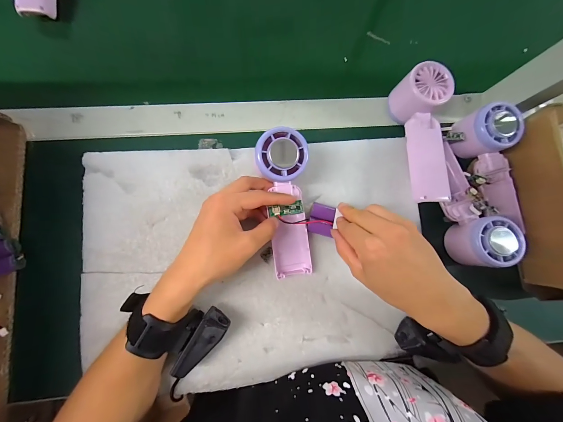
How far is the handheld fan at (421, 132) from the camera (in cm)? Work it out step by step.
Edge pixels: (422, 62), (417, 203)
Real span ~ 17.2 cm
Span in the image = sqrt((422 - 417)**2 + (203 - 62)**2) = 141 px
Focal length ~ 240 px
Depth = focal length * real span / span in the image = 240 * 17.2 / 141 = 29.3 cm
